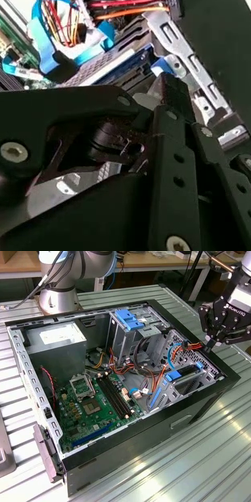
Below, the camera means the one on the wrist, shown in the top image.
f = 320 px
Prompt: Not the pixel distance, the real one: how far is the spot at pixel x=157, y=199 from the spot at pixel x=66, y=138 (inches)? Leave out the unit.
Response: 1.6

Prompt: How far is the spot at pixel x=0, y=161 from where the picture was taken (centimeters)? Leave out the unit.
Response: 7.0

